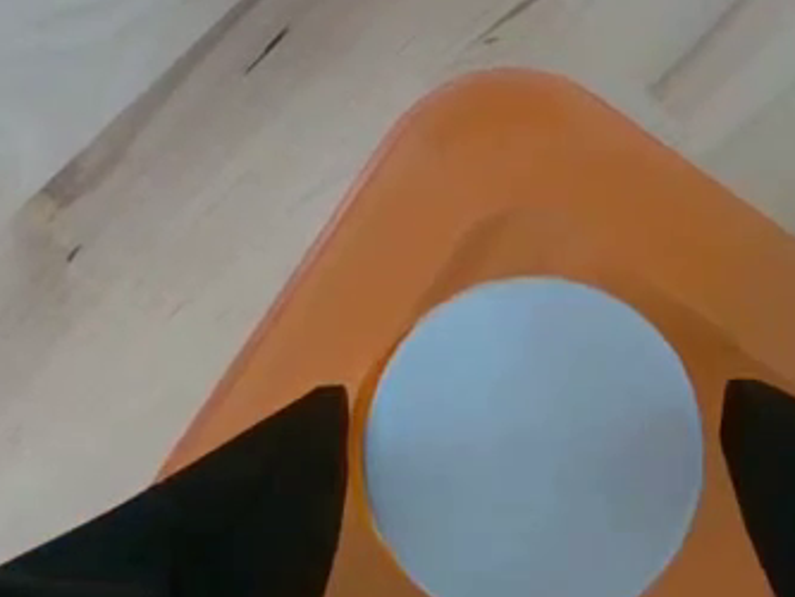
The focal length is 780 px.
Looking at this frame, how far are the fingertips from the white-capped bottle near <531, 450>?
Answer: The fingertips are 1.1 centimeters from the white-capped bottle near <531, 450>.
